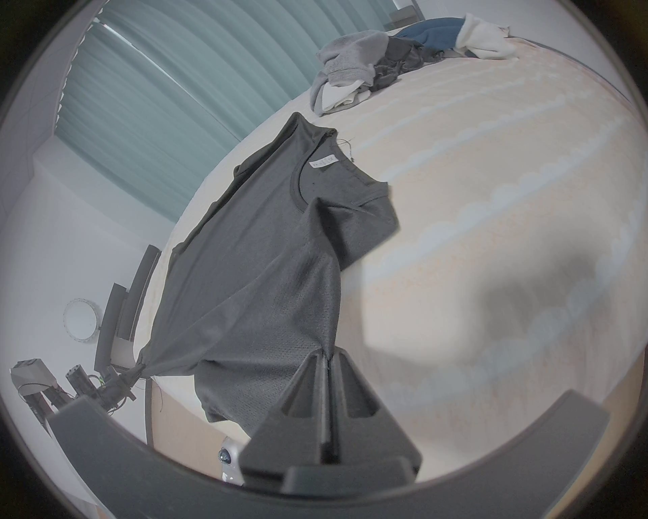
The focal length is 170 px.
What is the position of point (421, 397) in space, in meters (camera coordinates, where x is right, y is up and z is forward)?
(0.047, -0.066, 0.064)

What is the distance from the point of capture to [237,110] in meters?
1.081

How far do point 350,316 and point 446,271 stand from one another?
0.062 m

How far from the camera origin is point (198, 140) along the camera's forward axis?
4.004 ft

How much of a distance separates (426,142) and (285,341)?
0.210 meters

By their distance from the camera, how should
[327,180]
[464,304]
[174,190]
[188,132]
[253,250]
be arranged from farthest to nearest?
1. [174,190]
2. [188,132]
3. [253,250]
4. [327,180]
5. [464,304]

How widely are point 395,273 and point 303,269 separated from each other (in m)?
0.062

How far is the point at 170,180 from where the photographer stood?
1.484m

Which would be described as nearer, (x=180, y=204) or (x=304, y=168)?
(x=304, y=168)

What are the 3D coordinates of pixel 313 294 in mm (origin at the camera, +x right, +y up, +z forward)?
(-6, -23, 117)

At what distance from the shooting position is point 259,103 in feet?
3.513

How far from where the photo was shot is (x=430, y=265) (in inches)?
3.60

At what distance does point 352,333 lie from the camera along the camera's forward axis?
9.9cm

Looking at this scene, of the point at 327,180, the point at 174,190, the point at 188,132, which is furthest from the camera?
the point at 174,190

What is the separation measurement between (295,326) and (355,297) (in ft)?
0.150

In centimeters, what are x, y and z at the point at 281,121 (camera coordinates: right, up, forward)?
(-15.8, 53.0, 55.3)

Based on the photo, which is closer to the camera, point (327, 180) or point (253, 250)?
point (327, 180)

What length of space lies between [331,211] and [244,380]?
15.6 centimetres

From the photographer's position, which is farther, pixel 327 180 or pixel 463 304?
pixel 327 180

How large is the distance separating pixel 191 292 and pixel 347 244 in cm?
28.8

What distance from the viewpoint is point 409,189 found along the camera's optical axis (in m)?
0.121

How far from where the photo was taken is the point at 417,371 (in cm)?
7.1

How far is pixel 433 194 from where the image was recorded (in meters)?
0.108
